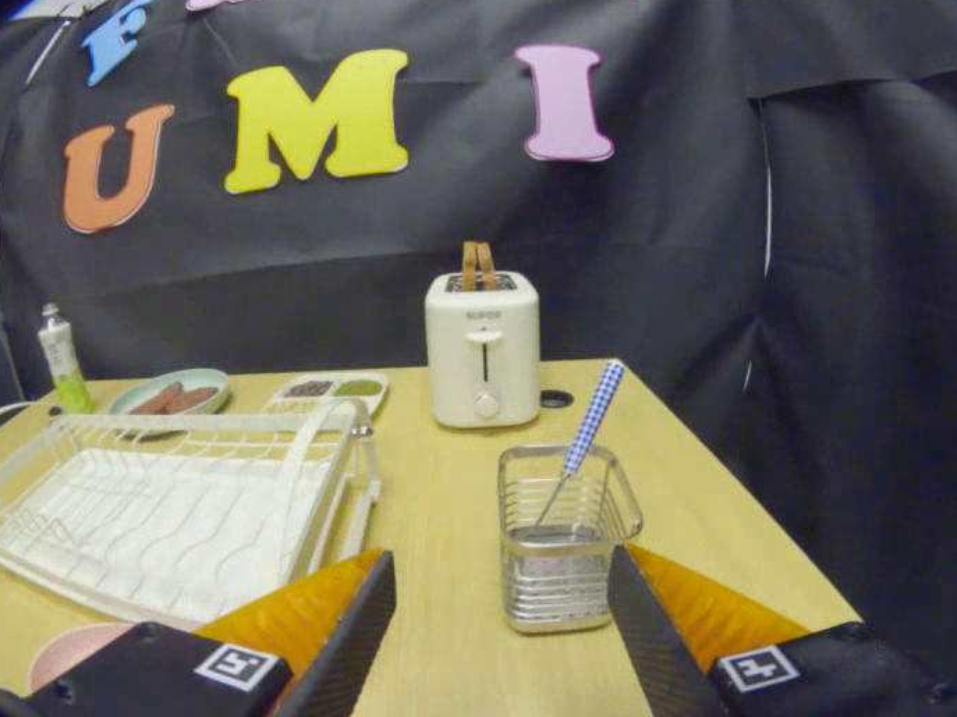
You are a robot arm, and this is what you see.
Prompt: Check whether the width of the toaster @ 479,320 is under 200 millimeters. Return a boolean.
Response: True

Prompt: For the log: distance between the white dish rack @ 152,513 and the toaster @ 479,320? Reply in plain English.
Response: The real-world distance between the white dish rack @ 152,513 and the toaster @ 479,320 is approximately 39.9 centimeters.

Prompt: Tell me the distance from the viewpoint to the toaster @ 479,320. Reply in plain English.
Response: The estimated depth of the toaster @ 479,320 from the camera is 46.0 centimeters.

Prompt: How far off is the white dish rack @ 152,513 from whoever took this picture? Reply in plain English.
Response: The depth of the white dish rack @ 152,513 is 29.4 centimeters.

